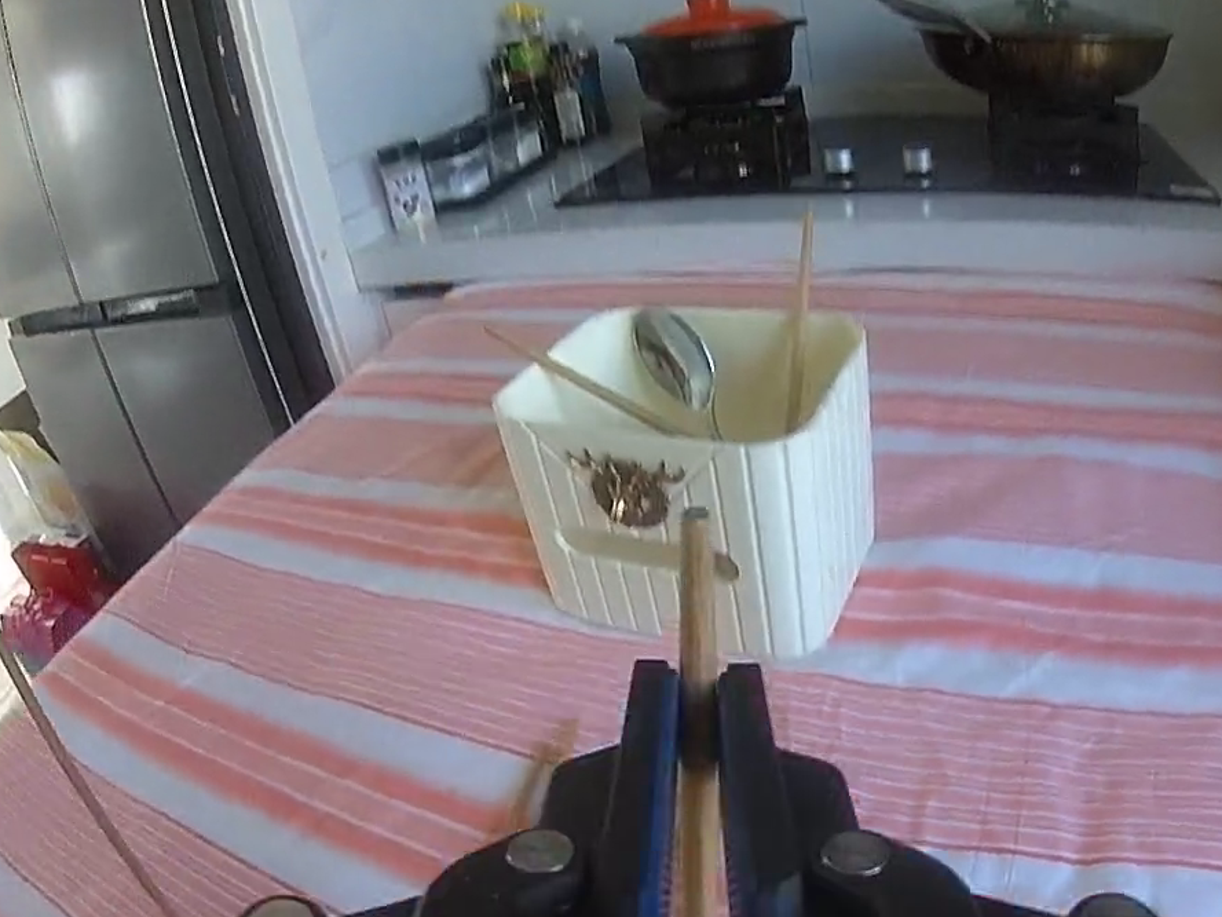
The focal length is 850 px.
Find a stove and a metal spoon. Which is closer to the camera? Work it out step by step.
Stove: at (1023, 150), depth ≈ 88.1 cm
Metal spoon: at (672, 349), depth ≈ 46.2 cm
Comparison: 46.2 < 88.1
Closer: metal spoon
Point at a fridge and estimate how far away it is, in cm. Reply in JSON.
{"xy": [158, 368], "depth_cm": 113.4}
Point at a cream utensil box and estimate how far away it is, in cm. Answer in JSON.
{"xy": [610, 485], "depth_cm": 37.7}
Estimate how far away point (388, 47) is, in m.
0.989
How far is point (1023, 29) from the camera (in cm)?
77.4
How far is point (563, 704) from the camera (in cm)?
39.5
